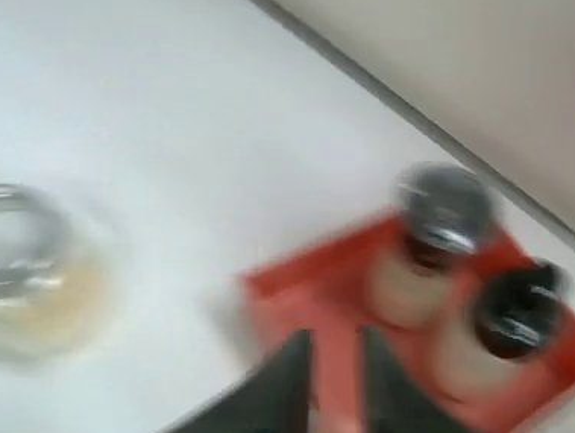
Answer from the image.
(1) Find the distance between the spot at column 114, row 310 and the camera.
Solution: around 0.440 m
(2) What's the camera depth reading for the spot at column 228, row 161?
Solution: around 0.521 m
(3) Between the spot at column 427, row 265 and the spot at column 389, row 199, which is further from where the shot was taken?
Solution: the spot at column 389, row 199
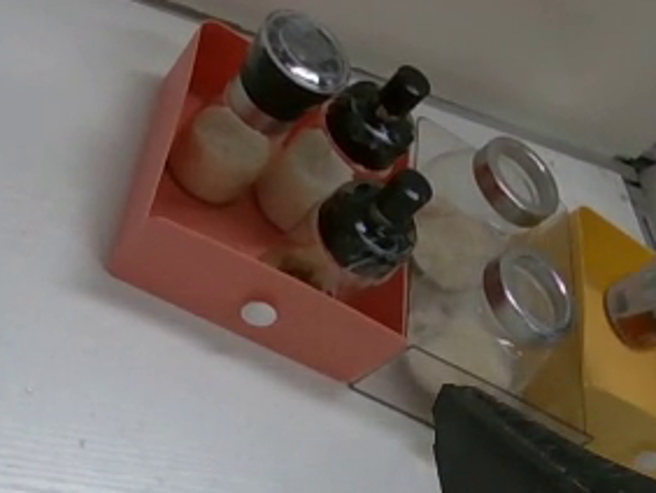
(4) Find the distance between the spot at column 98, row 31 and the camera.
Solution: around 0.645 m
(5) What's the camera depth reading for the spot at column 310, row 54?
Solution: around 0.548 m
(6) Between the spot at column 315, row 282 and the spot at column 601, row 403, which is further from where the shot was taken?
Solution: the spot at column 601, row 403
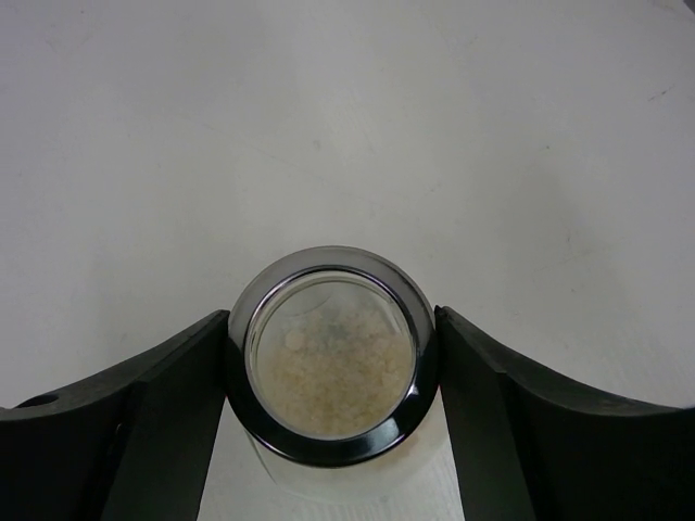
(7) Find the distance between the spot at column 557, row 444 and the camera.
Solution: around 0.060 m
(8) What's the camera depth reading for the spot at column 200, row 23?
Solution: around 0.317 m
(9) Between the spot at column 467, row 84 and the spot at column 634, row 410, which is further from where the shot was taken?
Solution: the spot at column 467, row 84
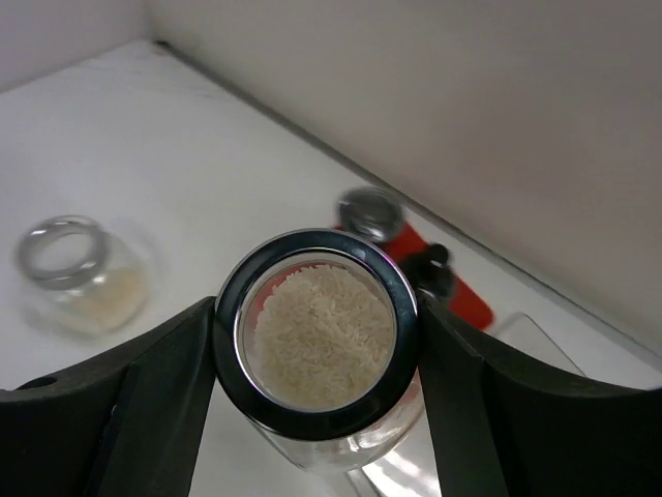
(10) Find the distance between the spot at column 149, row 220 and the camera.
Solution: around 0.489 m
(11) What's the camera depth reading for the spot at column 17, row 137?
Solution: around 0.545 m
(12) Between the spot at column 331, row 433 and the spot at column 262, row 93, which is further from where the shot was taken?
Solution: the spot at column 262, row 93
